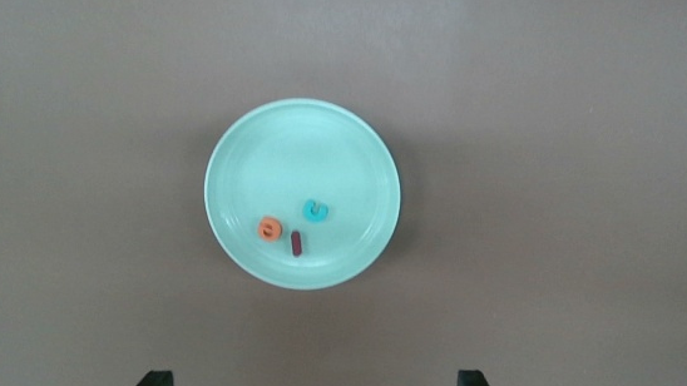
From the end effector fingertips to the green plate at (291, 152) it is 353 millimetres.
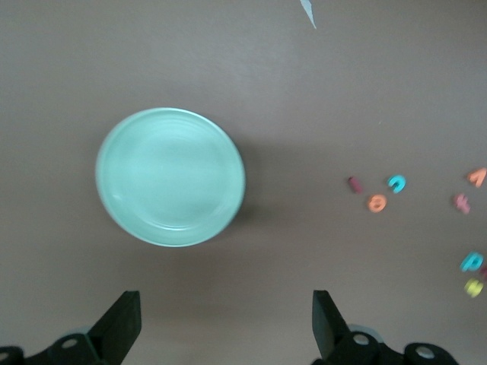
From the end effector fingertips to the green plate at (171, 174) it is 284 millimetres.
